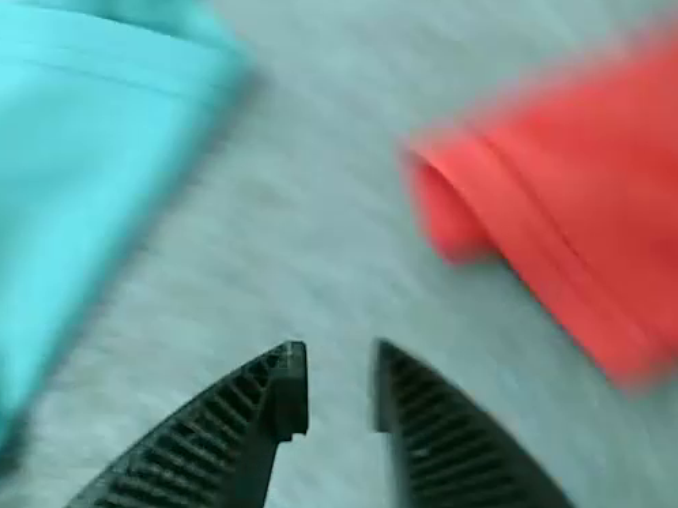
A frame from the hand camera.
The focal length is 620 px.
Query: Depth of pixel x=128, y=218 from the viewer? Report lengths in metres.
Result: about 0.205m
Query: Could you estimate how far pixel x=27, y=158 is from the camera? Report lengths in metres.
Result: about 0.193m
Query: how far pixel x=27, y=158 from pixel x=278, y=230
Report lengths in metres.
Result: about 0.081m
Query: Pixel x=189, y=504 from pixel x=448, y=493, distance? Report lengths in metres.
Result: about 0.036m
Query: Is pixel x=584, y=394 in front of pixel x=448, y=493, as seen from the camera? Write 1 for yes and 0 for no.
Result: 0
Query: So which is further, pixel x=278, y=230 or pixel x=189, y=504?
Result: pixel x=278, y=230
Query: Work out how far pixel x=673, y=195 is from the camera's viewpoint. Report lengths in metres.
Result: about 0.183m
